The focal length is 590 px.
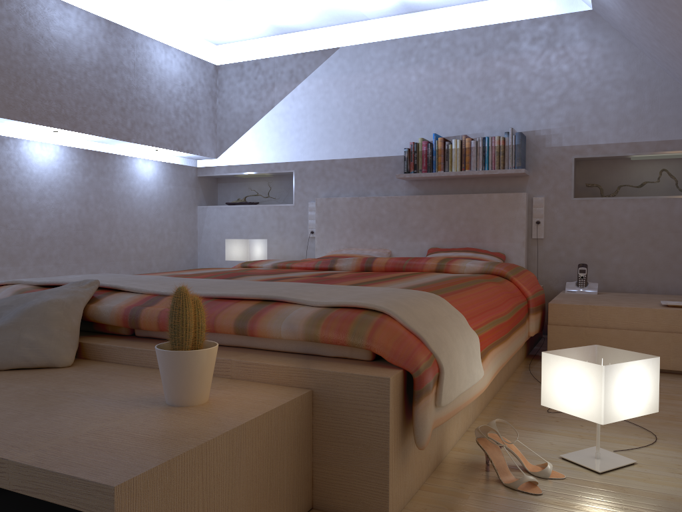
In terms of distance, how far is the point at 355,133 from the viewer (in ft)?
15.5

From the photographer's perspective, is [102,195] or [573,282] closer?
[573,282]

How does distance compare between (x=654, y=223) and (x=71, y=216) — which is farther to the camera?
(x=71, y=216)

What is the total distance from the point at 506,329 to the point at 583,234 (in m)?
1.93

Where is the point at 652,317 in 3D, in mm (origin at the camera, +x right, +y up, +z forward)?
(1588, -311, 3013)

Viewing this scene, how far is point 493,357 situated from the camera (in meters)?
2.21

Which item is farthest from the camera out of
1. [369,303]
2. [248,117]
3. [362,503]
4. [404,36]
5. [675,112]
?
[248,117]

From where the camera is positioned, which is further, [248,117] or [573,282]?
[248,117]

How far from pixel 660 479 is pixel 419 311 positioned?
84cm

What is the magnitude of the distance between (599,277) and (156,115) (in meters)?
3.48

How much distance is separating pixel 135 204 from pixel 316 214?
145 cm

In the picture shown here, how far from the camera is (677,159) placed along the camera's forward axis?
158 inches

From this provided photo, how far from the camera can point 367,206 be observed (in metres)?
4.58

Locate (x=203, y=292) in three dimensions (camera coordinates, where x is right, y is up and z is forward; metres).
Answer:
(-0.45, -0.12, 1.93)

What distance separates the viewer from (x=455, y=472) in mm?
1736

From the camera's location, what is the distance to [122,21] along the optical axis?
4295 millimetres

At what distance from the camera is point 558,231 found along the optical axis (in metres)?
4.08

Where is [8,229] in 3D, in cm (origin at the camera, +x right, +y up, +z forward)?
(-212, 17, 376)

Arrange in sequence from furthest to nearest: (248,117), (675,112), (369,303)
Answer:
1. (248,117)
2. (675,112)
3. (369,303)

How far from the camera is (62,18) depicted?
384cm

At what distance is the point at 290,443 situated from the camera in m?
1.40

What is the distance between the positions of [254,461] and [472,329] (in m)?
0.98

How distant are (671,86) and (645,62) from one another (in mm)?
227
